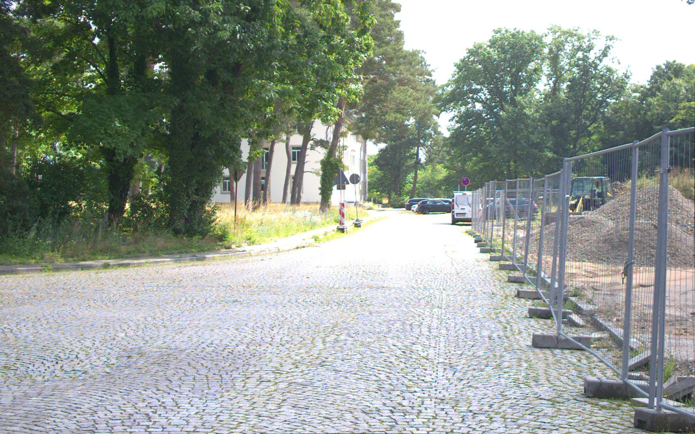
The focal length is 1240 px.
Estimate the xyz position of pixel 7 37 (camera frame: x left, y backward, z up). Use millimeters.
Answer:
(8819, -32422, 4567)

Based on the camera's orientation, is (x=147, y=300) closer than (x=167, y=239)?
Yes

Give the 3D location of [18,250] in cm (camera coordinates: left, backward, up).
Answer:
(824, -3131, -95)

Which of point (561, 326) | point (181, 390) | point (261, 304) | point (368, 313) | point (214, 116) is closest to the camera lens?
point (181, 390)

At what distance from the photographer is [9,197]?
3352 centimetres

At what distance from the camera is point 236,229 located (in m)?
38.5

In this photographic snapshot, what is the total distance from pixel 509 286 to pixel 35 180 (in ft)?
53.9

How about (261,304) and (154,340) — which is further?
(261,304)

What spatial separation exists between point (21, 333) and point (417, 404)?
6110mm

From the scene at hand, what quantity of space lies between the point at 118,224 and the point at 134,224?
79 cm

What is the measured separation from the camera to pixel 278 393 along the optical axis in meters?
9.59

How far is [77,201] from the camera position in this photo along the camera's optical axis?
35045 mm

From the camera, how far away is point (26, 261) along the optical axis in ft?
96.0

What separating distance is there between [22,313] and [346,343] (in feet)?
17.3

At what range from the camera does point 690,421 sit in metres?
8.28

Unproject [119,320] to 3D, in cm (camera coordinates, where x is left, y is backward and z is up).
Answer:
(274, -1513, -131)

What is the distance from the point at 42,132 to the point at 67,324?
24.8 m

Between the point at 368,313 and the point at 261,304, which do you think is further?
the point at 261,304

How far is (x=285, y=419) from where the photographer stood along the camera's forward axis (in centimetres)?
849

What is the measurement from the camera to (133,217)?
37.7m

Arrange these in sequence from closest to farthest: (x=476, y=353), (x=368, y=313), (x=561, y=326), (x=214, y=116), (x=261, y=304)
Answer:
(x=476, y=353)
(x=561, y=326)
(x=368, y=313)
(x=261, y=304)
(x=214, y=116)

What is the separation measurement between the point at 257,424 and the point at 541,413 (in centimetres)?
207

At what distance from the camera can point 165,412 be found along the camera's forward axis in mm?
8628
